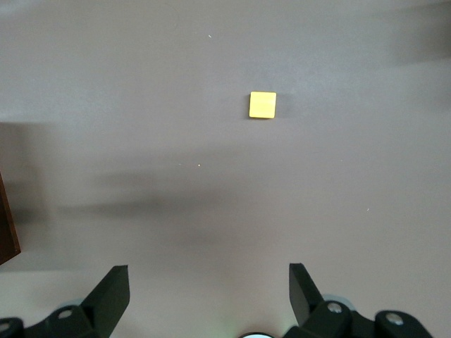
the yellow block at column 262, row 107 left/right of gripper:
Right.
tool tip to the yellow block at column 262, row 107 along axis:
39.4 centimeters.
